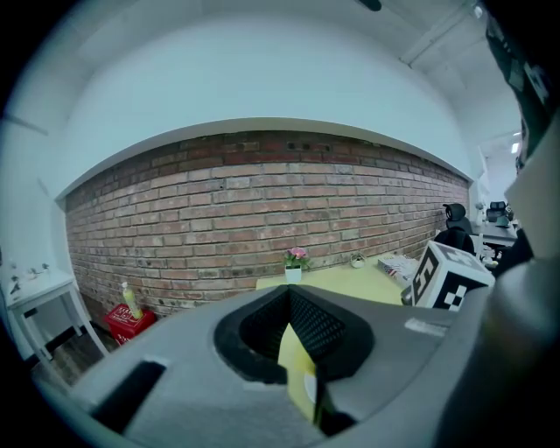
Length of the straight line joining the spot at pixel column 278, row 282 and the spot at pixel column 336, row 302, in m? 0.520m
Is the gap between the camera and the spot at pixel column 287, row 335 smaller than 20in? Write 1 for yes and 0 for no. 1
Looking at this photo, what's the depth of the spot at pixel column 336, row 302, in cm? 7.3cm
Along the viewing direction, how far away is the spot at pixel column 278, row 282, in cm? 54.6cm
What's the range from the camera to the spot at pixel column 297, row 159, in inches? 23.4in
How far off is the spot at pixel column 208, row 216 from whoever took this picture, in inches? 21.7in
